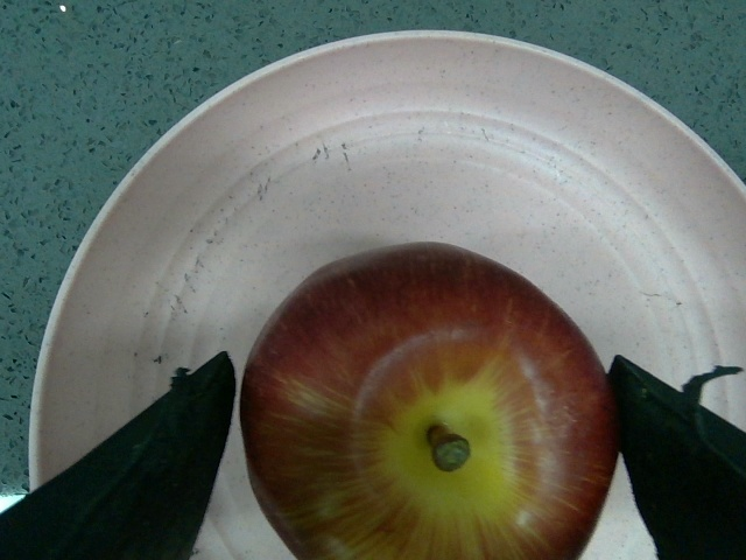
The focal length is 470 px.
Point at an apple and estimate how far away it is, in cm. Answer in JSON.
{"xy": [428, 413], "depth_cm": 7.9}
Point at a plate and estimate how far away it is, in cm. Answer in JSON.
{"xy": [493, 146], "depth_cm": 16.5}
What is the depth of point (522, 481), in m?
0.079
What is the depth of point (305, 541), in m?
0.079
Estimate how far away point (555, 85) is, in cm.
15.3
